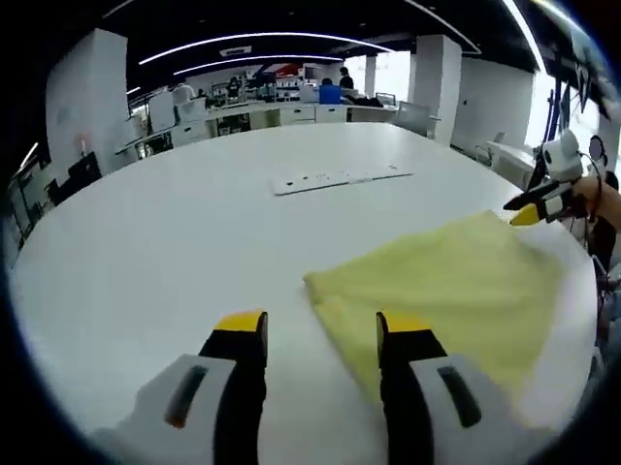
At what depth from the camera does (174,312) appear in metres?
0.143

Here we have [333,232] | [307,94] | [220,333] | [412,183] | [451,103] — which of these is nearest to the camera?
[220,333]

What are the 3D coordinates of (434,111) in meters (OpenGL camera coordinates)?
(2.231, 2.277, -3.070)

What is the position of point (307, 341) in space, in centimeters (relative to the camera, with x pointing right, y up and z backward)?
(-1.0, -8.5, -13.7)

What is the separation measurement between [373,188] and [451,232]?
0.151 m

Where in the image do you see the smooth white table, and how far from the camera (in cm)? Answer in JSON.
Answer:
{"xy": [175, 252], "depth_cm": 20.4}

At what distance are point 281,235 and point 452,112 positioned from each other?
182.92 inches

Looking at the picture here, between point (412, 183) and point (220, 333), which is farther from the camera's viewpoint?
point (412, 183)

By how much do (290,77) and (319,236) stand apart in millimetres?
6136

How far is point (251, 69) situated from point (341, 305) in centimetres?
657.1

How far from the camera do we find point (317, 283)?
0.579 ft

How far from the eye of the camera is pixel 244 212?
0.888 feet

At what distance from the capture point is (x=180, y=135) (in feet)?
4.790

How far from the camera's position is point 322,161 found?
1.406 ft

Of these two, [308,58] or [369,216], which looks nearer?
[369,216]

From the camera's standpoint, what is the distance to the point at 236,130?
3.742 meters

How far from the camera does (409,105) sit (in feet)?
7.278

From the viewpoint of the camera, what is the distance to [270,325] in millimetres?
146
